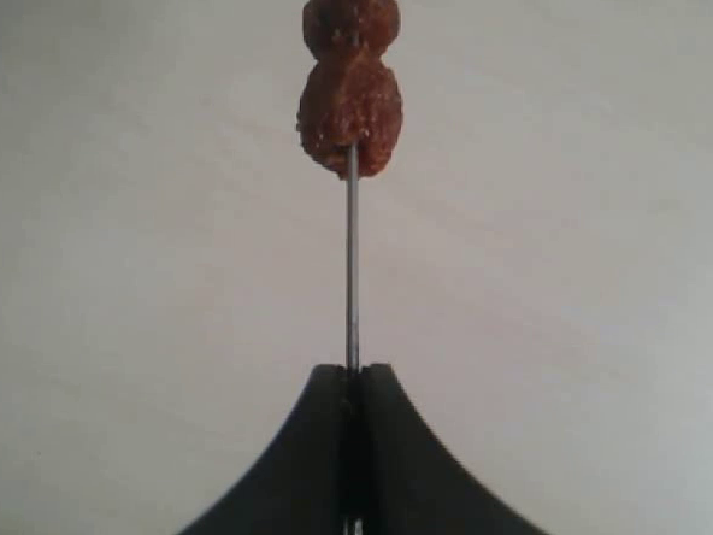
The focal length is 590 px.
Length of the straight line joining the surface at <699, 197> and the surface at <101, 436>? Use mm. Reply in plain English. Straight line: 265 millimetres.
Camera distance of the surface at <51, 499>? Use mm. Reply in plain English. Roughly 252 millimetres from the viewpoint.
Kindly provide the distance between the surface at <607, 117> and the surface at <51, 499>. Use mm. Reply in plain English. The distance is about 278 millimetres.
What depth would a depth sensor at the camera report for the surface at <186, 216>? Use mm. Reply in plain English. Somewhere near 239 millimetres.
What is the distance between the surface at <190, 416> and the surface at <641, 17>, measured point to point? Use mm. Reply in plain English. My estimate is 243 millimetres.
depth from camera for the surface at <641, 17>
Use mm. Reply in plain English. 236 millimetres.
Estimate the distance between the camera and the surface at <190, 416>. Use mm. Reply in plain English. Somewhere near 249 millimetres.
